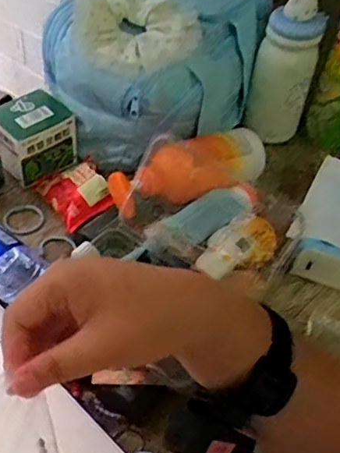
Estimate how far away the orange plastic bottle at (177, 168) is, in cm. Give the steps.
Endpoints: (107, 188), (264, 148)
Actual span: about 19.0 cm
Apparent span = sqrt((264 - 107)^2 + (188 - 148)^2) = 162 px
Focal length: about 540 px
Depth = focal length * actual span / apparent span = 540 * 19.0 / 162 = 63.3 cm
